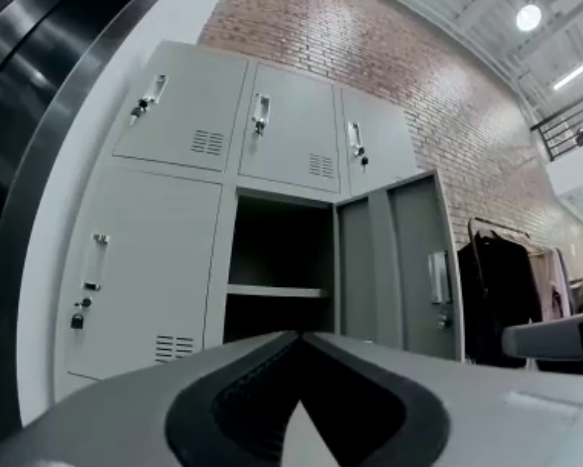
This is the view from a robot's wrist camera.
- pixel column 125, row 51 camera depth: 393mm
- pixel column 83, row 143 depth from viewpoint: 368mm
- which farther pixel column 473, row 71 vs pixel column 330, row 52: pixel column 473, row 71
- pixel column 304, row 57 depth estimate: 1279mm
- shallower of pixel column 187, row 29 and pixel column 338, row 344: pixel column 338, row 344
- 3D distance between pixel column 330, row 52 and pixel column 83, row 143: 1672mm
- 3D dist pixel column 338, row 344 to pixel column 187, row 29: 1348mm
